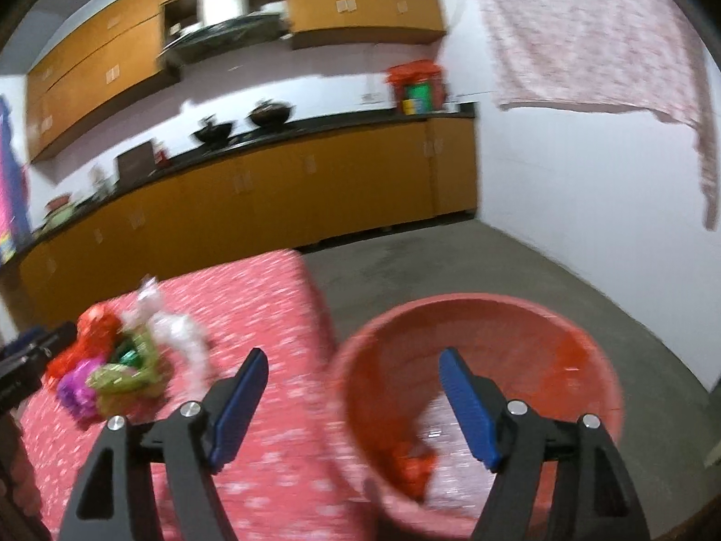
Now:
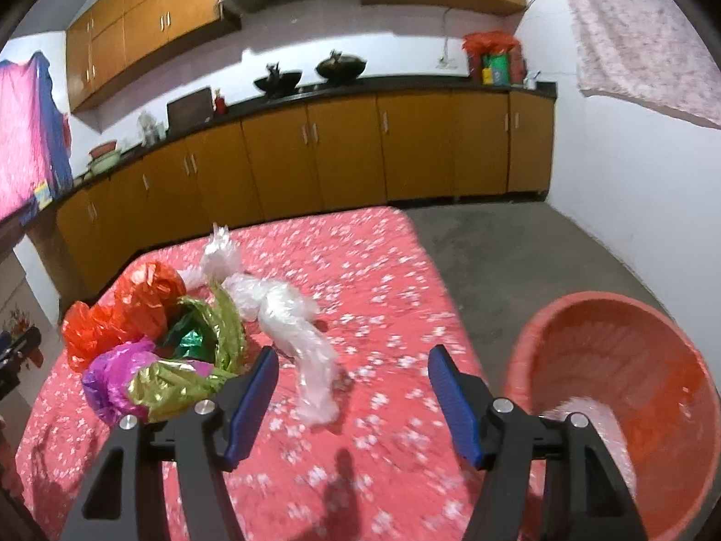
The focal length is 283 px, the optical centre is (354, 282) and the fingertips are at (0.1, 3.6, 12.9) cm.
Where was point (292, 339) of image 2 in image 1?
[185, 352]
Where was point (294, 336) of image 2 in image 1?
[186, 350]
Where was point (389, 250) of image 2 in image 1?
[271, 285]
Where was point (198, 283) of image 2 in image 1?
[134, 319]
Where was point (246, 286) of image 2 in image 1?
[163, 319]
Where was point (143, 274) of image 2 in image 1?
[95, 312]
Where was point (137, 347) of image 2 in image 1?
[93, 362]
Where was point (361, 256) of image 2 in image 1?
[250, 291]
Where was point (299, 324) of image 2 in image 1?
[188, 340]
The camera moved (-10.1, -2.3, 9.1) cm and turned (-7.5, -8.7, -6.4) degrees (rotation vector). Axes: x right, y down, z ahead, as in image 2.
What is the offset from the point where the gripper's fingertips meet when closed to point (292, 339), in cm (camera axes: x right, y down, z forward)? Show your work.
Match in image 1: (185, 352)
Lens distortion: too large to triangulate
Estimated depth ≈ 20.1 cm
Right of the camera ≈ -4.6 cm
Down from the camera ≈ 4.2 cm
Offset = (right, down, depth) − fingertips = (-4.6, 4.2, 20.1) − (0.1, 3.6, 12.9) = (-4.7, 0.6, 7.2) cm
Between the fingers? no
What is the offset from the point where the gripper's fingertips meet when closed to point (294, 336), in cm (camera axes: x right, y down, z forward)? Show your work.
Match in image 1: (186, 350)
Lens distortion: too large to triangulate
Estimated depth ≈ 20.0 cm
Right of the camera ≈ -4.4 cm
Down from the camera ≈ 3.9 cm
Offset = (right, down, depth) − fingertips = (-4.4, 3.9, 20.0) − (0.1, 3.6, 12.9) = (-4.5, 0.3, 7.1) cm
Between the fingers? no
